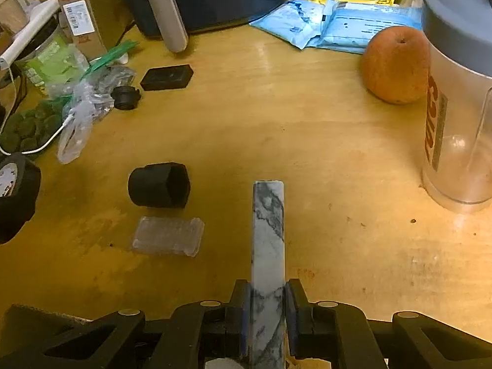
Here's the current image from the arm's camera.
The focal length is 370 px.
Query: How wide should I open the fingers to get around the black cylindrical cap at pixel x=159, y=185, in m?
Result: 0.042m
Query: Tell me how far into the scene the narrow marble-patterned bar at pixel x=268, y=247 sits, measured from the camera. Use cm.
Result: 12.4cm
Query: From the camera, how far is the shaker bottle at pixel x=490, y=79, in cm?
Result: 16.0cm
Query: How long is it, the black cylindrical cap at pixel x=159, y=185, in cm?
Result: 6.1cm
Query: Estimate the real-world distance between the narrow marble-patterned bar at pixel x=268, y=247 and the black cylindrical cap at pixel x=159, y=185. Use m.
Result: 0.220m
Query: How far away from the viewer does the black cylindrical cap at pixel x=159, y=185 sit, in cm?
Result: 32.0cm
